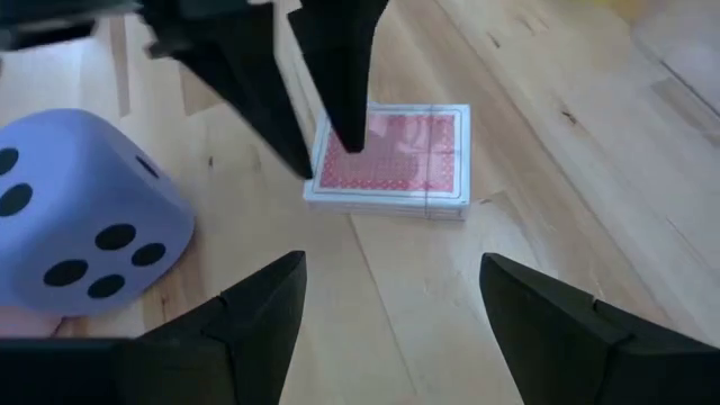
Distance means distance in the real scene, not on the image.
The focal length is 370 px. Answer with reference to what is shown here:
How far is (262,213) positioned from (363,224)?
2.54 inches

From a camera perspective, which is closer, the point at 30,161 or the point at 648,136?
the point at 30,161

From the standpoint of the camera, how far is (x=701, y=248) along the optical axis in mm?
179

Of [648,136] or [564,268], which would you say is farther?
[648,136]

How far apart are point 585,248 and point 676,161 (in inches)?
2.94

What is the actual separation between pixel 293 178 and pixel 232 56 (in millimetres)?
113

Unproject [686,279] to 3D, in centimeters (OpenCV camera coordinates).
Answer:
(15.7, 3.7, 17.4)

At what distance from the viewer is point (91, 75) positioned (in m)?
0.31

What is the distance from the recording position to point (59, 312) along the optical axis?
181 mm

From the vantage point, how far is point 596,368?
0.06 m

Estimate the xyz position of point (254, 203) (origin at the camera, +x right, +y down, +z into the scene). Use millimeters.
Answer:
(-67, 0, 232)

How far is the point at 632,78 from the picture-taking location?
226mm

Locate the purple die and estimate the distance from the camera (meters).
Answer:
(79, 214), 0.158 meters

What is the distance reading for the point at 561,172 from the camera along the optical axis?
20.7 centimetres

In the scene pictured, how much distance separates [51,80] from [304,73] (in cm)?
23.3

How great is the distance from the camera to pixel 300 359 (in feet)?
0.61

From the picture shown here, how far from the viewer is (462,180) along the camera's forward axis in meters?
0.20

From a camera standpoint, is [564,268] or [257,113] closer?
[257,113]
